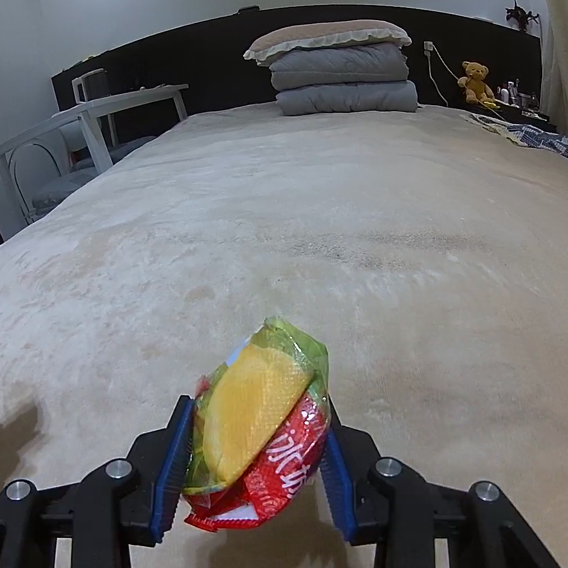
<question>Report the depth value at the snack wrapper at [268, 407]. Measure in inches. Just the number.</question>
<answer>3.4</answer>
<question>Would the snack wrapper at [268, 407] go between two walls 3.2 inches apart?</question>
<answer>Yes.</answer>
